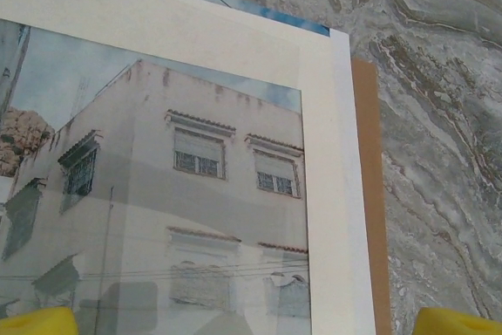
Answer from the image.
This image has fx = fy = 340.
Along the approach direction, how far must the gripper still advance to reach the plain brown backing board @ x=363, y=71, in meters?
0.185
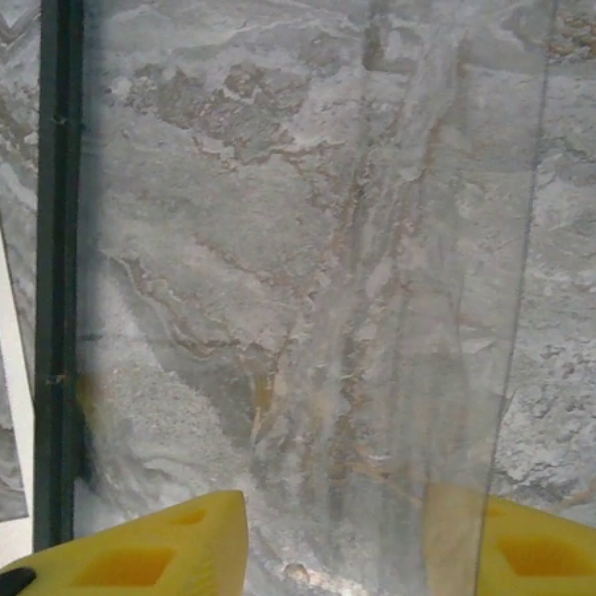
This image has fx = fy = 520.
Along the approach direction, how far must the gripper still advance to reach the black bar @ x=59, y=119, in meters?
0.230
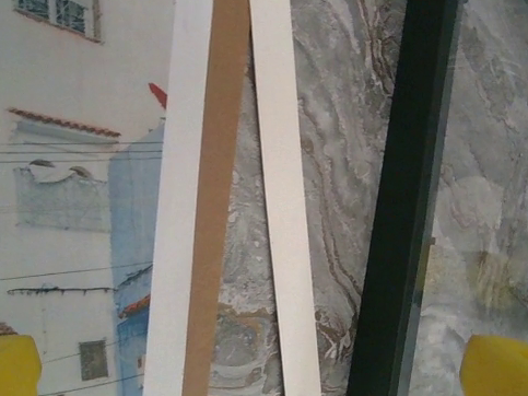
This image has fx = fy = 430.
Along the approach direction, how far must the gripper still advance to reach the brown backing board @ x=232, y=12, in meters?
0.124
